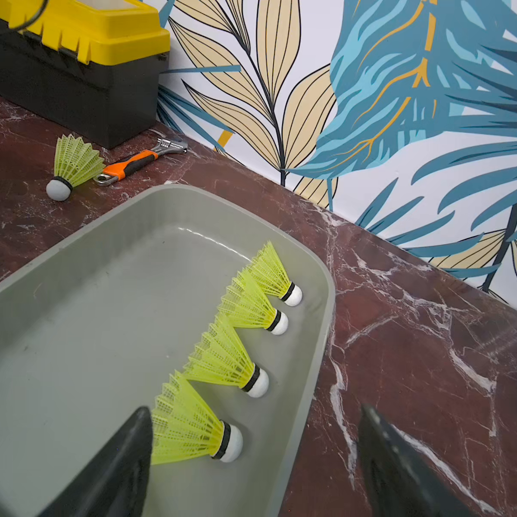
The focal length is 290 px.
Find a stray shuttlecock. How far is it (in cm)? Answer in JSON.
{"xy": [219, 363], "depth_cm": 26.0}
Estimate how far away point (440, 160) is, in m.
0.48
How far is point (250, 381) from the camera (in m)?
0.27
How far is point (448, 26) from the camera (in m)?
0.40
